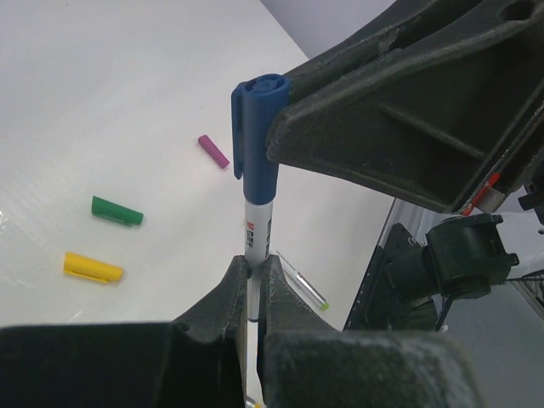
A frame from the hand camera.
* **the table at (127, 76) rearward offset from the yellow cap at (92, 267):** 3.9 inches.
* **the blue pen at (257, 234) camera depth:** 4.9 inches.
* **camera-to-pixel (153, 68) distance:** 14.5 inches.
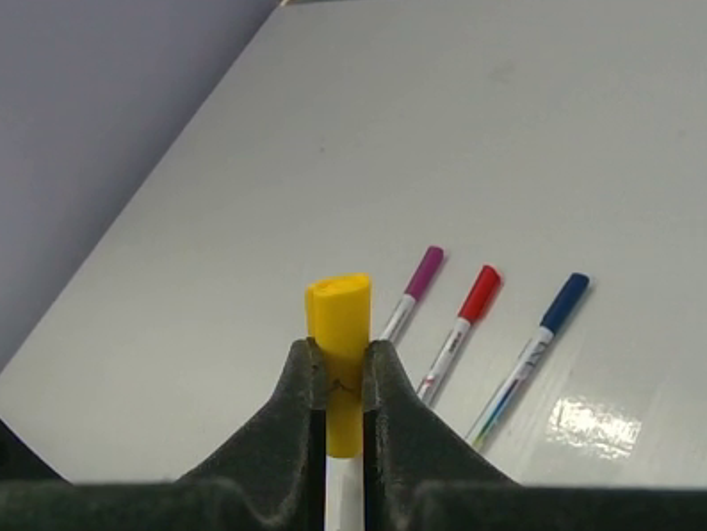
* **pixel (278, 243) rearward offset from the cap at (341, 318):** 18.3 inches.
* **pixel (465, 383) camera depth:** 17.0 inches.
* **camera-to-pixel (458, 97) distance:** 23.5 inches.
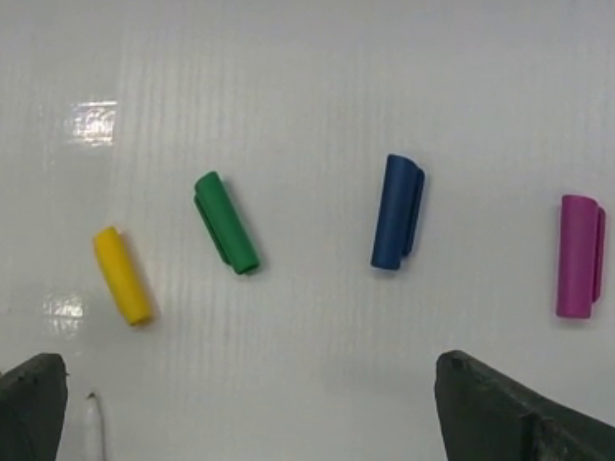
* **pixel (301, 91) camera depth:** 10.5 inches.
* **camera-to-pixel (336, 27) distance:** 10.6 inches.
